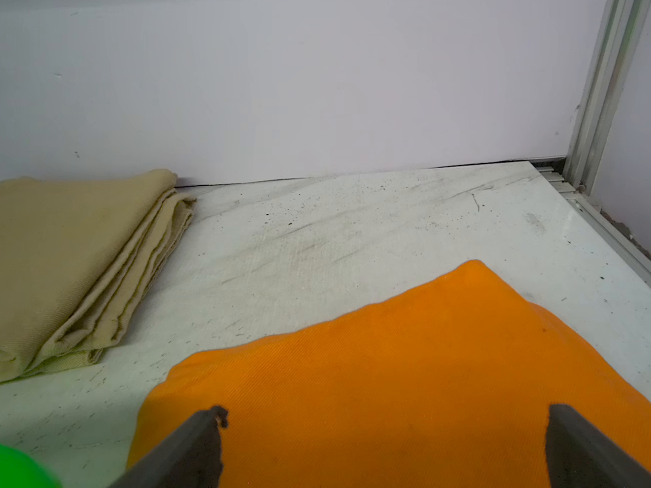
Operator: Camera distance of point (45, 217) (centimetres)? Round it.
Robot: Roughly 40cm
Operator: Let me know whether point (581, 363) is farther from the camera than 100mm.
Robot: Yes
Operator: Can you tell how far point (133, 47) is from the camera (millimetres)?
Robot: Roughly 412mm
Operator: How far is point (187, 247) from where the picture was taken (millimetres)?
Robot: Roughly 381mm
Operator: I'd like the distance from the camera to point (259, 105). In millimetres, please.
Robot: Roughly 437mm
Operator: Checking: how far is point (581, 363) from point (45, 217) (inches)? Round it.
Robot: Roughly 20in
